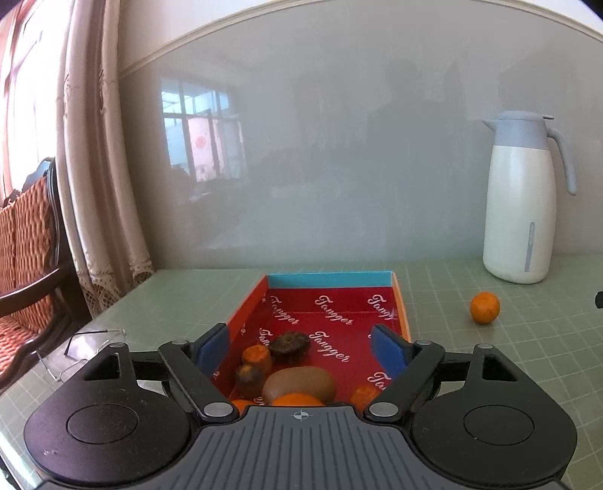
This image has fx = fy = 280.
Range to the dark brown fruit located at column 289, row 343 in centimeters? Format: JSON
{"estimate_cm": 28.0}
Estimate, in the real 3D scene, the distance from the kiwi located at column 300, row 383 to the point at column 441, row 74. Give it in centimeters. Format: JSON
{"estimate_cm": 52.4}
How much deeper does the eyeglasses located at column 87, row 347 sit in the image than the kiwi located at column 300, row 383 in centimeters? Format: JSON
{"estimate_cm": 12.3}
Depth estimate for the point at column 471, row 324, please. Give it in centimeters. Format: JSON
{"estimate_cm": 29.5}
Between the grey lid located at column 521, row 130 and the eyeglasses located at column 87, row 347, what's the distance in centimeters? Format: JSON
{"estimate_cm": 72.1}
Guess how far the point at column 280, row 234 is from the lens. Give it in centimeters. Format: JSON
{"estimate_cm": 56.4}
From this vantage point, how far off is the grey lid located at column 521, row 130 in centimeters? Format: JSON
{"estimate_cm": 28.2}
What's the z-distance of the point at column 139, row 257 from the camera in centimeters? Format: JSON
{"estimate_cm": 60.8}
